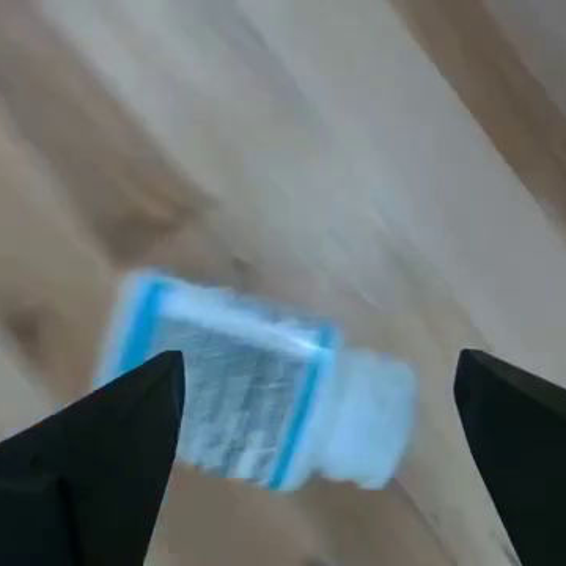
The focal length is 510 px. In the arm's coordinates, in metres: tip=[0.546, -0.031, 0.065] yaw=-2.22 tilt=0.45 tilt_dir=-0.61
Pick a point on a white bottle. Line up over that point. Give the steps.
White bottle: at (263, 362)
Spot straight below the gripper: (311, 358)
Gap right in the image ~ -0.015 m
Gap up in the image ~ 0.000 m
Image right, in the arm's axes = (cos(yaw), sin(yaw)) = (cos(-2.22), sin(-2.22)) = (-0.605, -0.797)
Image up, in the arm's axes = (-sin(yaw), cos(yaw)) = (0.797, -0.605)
Move = gap right * image right + gap up * image up = -0.015 * (-0.605, -0.797) + 0.000 * (0.797, -0.605) = (0.009, 0.012) m
New position = tip + move = (0.546, -0.031) + (0.009, 0.012) = (0.555, -0.019) m
Distance to move = sqrt(0.009**2 + 0.012**2) = 0.015 m
Lined up before moving (within 0.02 m)? 0.015 < 0.02, so yes
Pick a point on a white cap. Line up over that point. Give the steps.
White cap: at (365, 447)
Spot straight below the gripper: (311, 358)
Gap right in the image ~ 0.019 m
Gap up in the image ~ -0.031 m
Image right, in the arm's axes = (cos(yaw), sin(yaw)) = (cos(-2.22), sin(-2.22)) = (-0.605, -0.797)
Image up, in the arm's axes = (-sin(yaw), cos(yaw)) = (0.797, -0.605)
Move = gap right * image right + gap up * image up = 0.019 * (-0.605, -0.797) + (-0.031) * (0.797, -0.605) = (-0.036, 0.004) m
New position = tip + move = (0.546, -0.031) + (-0.036, 0.004) = (0.510, -0.027) m
Distance to move = sqrt((-0.036)**2 + 0.004**2) = 0.036 m
Lined up before moving (within 0.02 m)? 0.036 >= 0.02, so no
